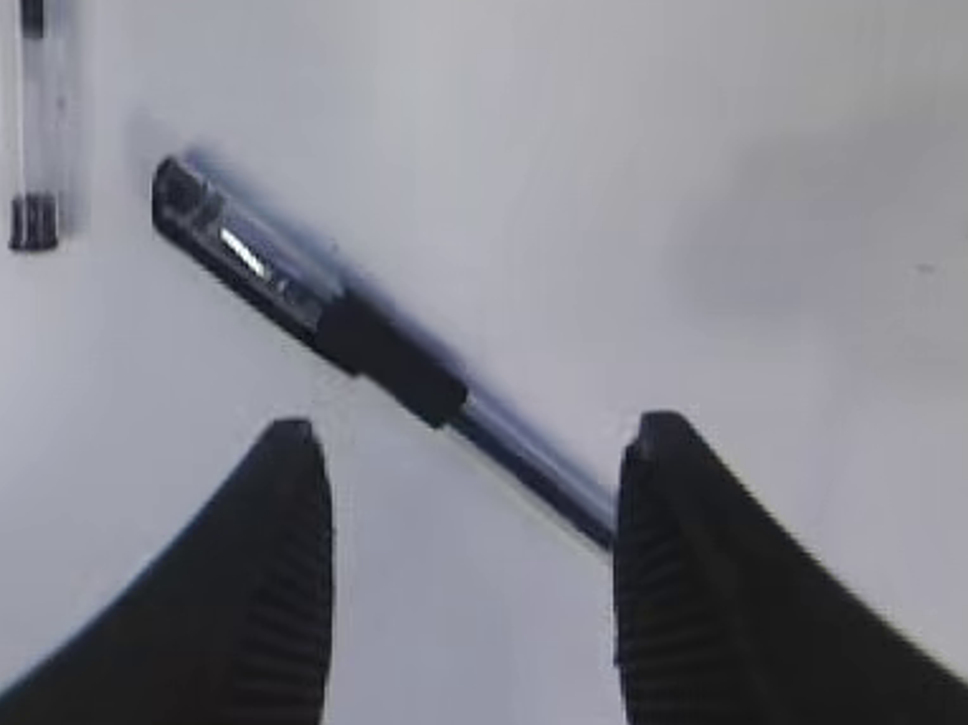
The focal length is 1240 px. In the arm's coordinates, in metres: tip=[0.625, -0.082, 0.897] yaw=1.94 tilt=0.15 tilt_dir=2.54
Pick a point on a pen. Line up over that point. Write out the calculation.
Pen: pixel (259, 259)
Where the gripper would land: (385, 141)
Gap right in the image ≈ -0.023 m
Gap up in the image ≈ -0.018 m
Image right, in the arm's axes = (cos(yaw), sin(yaw)) = (cos(1.94), sin(1.94)) = (-0.361, 0.933)
Image up, in the arm's axes = (-sin(yaw), cos(yaw)) = (-0.933, -0.361)
Move = gap right × image right + gap up × image up = -0.023 × (-0.361, 0.933) + (-0.018) × (-0.933, -0.361) = (0.025, -0.015) m
Goal = tip + move = (0.625, -0.082) + (0.025, -0.015) = (0.650, -0.097) m
Length of the move = √(0.025² + (-0.015)²) = 0.029 m
Lined up already (within 0.02 m)? 0.029 ≥ 0.02, so no
